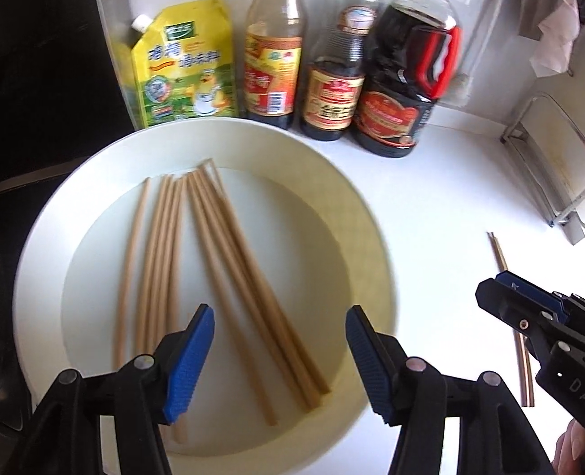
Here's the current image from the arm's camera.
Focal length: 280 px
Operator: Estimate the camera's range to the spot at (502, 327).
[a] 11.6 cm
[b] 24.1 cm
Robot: [b] 24.1 cm
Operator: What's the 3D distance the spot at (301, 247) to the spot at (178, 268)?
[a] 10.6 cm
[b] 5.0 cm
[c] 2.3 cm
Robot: [a] 10.6 cm
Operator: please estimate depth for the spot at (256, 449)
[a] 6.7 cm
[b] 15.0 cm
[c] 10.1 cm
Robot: [b] 15.0 cm
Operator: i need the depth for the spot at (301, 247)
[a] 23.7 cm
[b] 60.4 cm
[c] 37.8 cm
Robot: [a] 23.7 cm
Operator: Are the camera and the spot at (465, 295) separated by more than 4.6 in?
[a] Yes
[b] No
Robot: [a] Yes
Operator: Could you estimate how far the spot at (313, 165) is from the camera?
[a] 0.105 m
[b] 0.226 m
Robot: [b] 0.226 m
